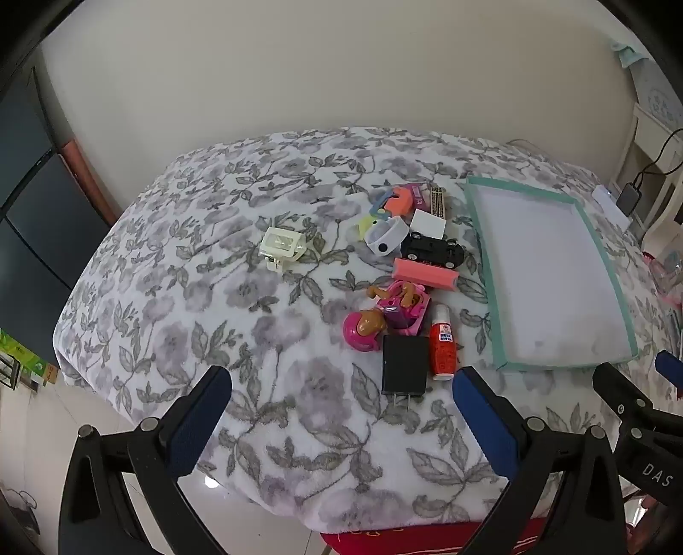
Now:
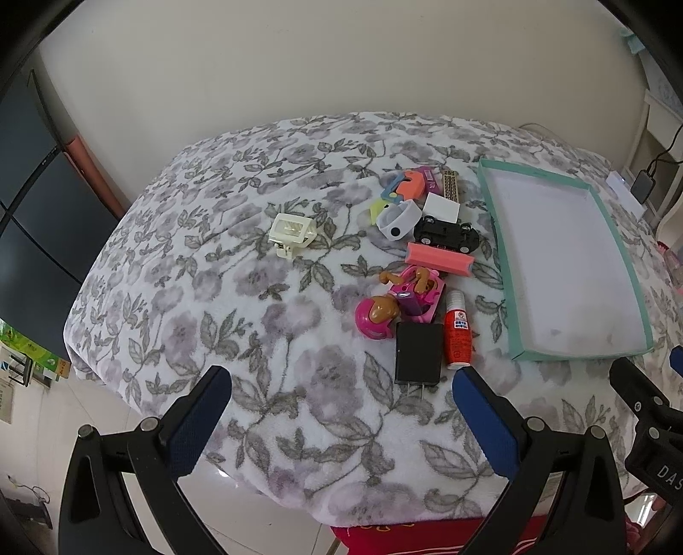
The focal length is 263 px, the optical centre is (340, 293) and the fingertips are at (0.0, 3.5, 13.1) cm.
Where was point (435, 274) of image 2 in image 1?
[421, 289]
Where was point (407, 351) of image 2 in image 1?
[393, 362]
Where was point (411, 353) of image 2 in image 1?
[397, 365]
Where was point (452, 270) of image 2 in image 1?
[437, 285]
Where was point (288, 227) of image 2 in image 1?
[279, 241]
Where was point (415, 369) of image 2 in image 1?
[402, 379]
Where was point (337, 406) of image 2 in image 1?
[326, 415]
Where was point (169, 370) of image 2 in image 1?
[160, 379]
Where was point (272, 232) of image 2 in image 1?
[263, 246]
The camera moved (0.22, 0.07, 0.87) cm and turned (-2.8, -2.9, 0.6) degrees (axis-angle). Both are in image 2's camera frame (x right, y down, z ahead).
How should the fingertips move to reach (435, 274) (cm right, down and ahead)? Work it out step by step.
In image 1: (421, 289)
Lens distortion: small
Without the rotation = (421, 289) rotated by (2.8, 2.9, -0.6) degrees = (436, 275)
Shift in x = 436 − 435 = 1 px, too small to triangulate
Depth ≈ 25.9 cm
Right of the camera ≈ 9.8 cm
Down from the camera ≈ -2.0 cm
Offset = (right, down, depth) − fingertips = (9.8, -2.0, 25.9) − (0.0, 3.5, 13.1) = (9.8, -5.5, 12.8) cm
If I closed now, would that point be between the fingertips? no
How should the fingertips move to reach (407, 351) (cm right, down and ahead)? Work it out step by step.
In image 1: (393, 362)
Lens distortion: small
Without the rotation = (393, 362) rotated by (2.8, 2.9, -0.6) degrees = (407, 349)
Shift in y = 349 − 351 = -2 px, too small to triangulate
Depth ≈ 21.2 cm
Right of the camera ≈ 5.6 cm
Down from the camera ≈ 4.8 cm
Offset = (right, down, depth) − fingertips = (5.6, 4.8, 21.2) − (0.0, 3.5, 13.1) = (5.6, 1.3, 8.1) cm
If I closed now, would that point be between the fingertips? no
